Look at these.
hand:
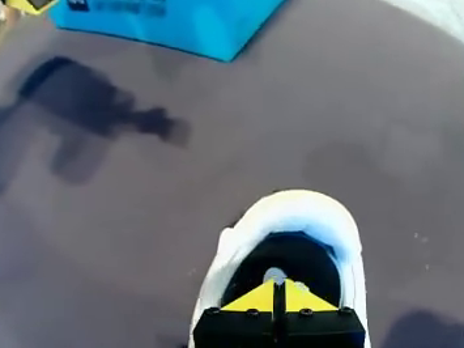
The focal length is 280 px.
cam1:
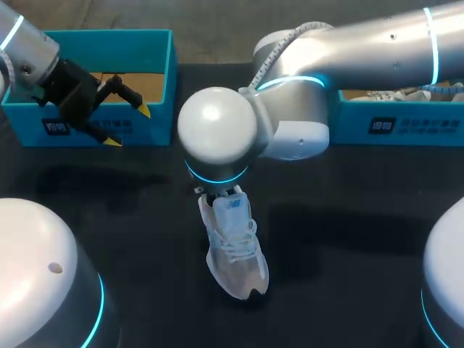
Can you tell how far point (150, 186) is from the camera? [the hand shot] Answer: Close to 9.4 in.
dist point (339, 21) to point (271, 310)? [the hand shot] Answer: approx 16.1 in
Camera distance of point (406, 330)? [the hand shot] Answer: Around 6.8 in.
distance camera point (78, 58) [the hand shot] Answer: Point (78, 58) sits about 12.9 in away.
